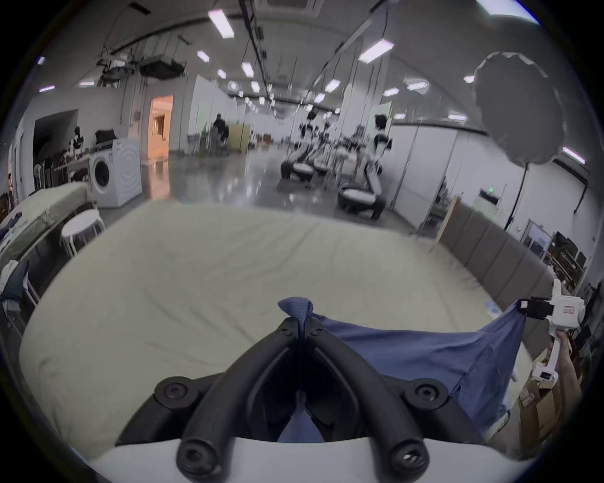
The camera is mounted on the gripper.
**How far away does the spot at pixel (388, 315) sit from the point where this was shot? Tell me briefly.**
Close to 454 millimeters.

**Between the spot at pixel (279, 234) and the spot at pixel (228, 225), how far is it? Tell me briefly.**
Estimated: 219 millimeters.

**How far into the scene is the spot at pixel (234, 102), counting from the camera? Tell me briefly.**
Approximately 5861 millimeters.

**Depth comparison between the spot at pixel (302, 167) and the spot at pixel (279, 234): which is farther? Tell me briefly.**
The spot at pixel (302, 167).

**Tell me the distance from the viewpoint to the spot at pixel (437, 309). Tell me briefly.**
Roughly 494 millimeters from the viewpoint.

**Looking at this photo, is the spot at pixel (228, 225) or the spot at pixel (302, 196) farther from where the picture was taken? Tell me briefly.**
The spot at pixel (302, 196) is more distant.

